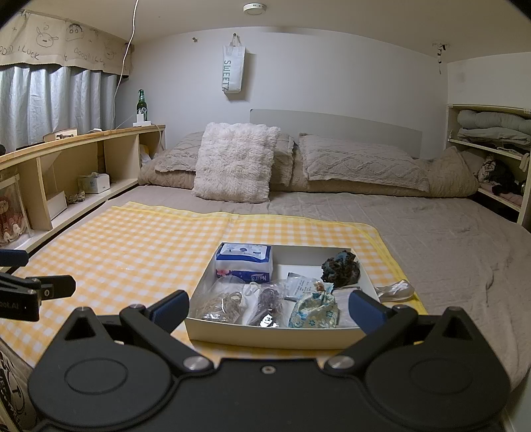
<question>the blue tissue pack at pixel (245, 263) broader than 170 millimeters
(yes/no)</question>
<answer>no</answer>
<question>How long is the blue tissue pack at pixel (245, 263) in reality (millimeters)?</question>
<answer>Best guess, 121 millimeters.</answer>
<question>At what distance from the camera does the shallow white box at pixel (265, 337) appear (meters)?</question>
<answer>Looks like 0.338 meters.</answer>
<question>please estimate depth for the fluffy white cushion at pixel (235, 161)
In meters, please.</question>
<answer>Maybe 1.012 meters.</answer>
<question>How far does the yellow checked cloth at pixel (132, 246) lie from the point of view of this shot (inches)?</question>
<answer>It's about 24.6 inches away.</answer>
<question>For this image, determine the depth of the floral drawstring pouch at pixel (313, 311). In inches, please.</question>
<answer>About 14.6 inches from the camera.</answer>
